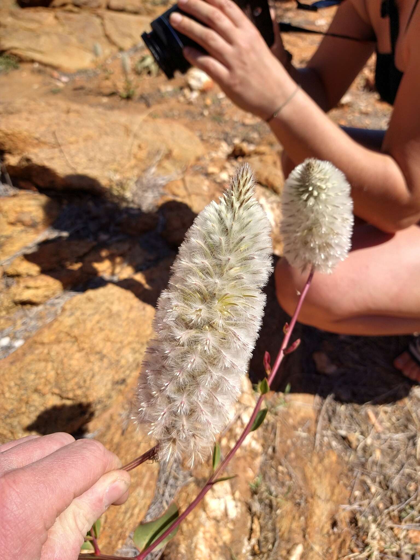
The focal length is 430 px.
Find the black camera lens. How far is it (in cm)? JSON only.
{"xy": [168, 44], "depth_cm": 53.8}
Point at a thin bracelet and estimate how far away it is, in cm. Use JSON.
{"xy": [283, 105], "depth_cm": 50.5}
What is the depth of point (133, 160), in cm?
76.6
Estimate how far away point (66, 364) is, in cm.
51.0
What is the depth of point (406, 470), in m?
0.56
